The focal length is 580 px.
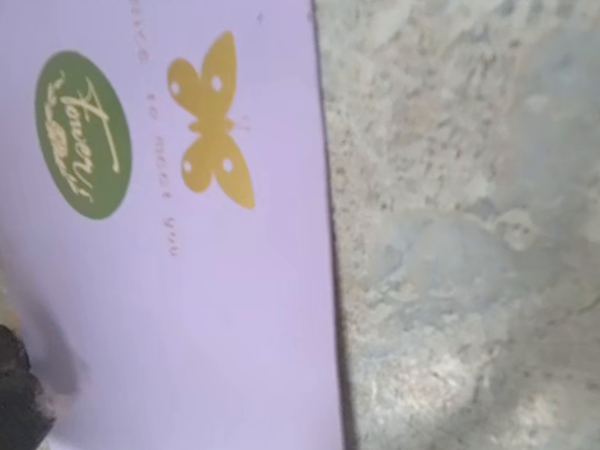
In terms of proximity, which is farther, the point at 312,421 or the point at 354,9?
the point at 312,421

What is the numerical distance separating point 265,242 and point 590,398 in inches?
2.31

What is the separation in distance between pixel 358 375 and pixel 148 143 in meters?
0.058

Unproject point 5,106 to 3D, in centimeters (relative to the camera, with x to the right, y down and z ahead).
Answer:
(-6.6, -2.4, 15.0)

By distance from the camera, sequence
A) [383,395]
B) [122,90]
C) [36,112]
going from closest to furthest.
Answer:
[383,395] → [122,90] → [36,112]

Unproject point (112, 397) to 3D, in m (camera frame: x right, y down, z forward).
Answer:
(-0.046, 0.041, 0.150)

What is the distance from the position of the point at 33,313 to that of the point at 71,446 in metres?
0.037

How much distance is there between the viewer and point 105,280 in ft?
0.461

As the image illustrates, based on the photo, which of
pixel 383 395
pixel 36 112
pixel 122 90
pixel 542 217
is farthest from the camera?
pixel 36 112

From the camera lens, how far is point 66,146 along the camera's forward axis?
0.138 metres

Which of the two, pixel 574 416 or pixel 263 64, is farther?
pixel 263 64

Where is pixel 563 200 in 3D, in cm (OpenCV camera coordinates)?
(3.3, -0.3, 7.0)

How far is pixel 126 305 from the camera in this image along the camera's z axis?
0.137 meters

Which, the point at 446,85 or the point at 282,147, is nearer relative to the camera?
the point at 446,85

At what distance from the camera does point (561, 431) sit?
0.247 feet

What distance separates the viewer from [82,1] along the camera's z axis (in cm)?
12.3

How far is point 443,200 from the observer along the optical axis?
81 mm

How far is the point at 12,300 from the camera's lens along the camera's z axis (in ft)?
0.566

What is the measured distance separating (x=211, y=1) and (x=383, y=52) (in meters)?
0.033

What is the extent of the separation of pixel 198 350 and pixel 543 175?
0.262 feet

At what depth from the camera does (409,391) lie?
0.091 m

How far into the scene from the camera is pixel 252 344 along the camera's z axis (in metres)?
0.113

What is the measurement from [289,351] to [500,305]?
43 mm
